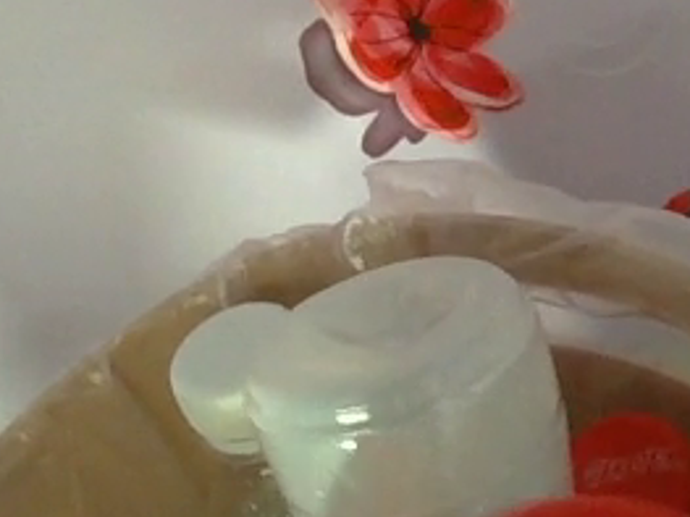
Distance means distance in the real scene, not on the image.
Input: Any idea how far point (583, 219) is from point (38, 431)? Tell me briefly.
Output: Somewhere around 14.1cm.
Input: Tell me the distance between the camera and point (80, 72). Tell me briefly.
Output: About 40.1cm from the camera.
Input: What's the camera's distance to point (644, 355)? Tell me briefly.
Output: 22.4cm or so.
